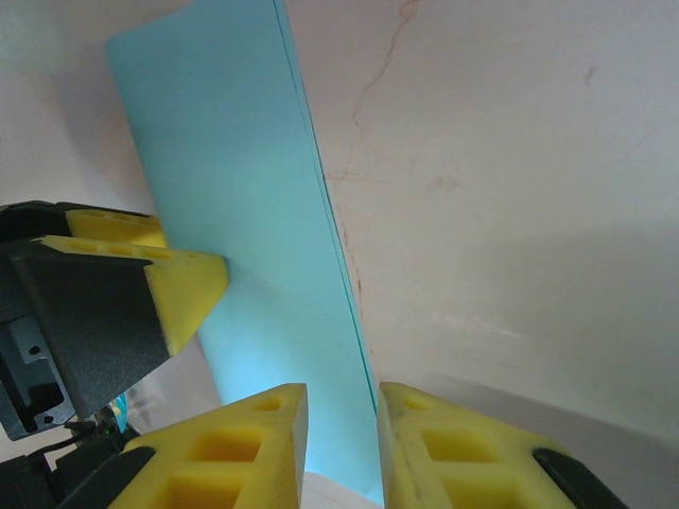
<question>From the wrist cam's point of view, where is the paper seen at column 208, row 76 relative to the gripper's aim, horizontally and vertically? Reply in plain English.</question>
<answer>That's 1.9 inches left and 2.4 inches up.</answer>
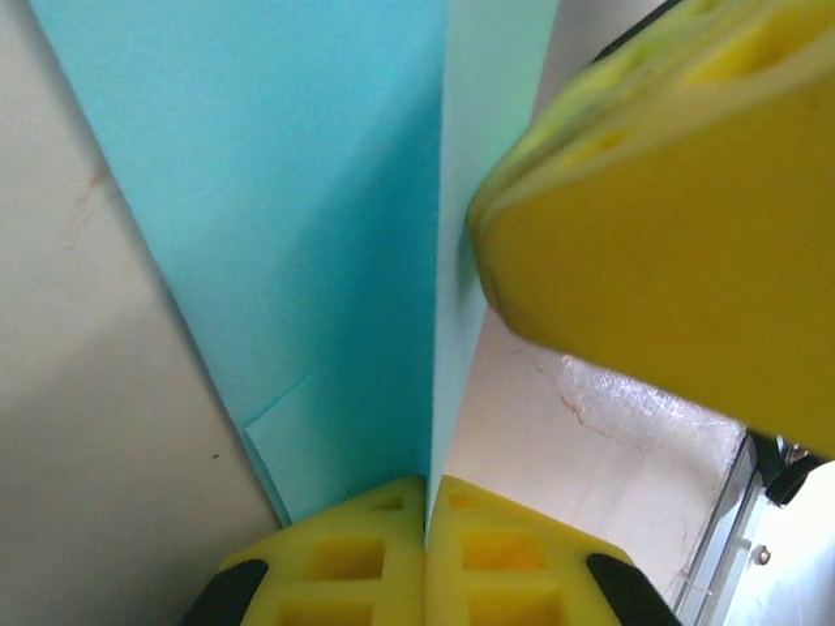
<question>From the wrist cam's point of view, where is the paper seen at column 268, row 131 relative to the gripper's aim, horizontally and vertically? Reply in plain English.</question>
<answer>That's 0.8 inches left and 2.5 inches up.</answer>
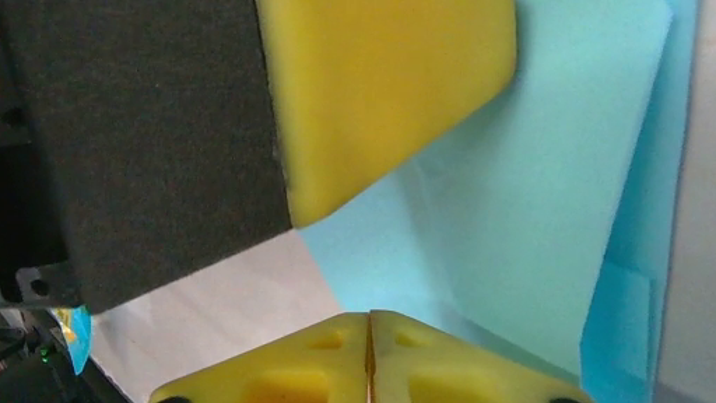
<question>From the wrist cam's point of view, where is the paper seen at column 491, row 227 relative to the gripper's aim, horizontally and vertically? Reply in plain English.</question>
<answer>That's 0.9 inches right and 0.6 inches up.</answer>
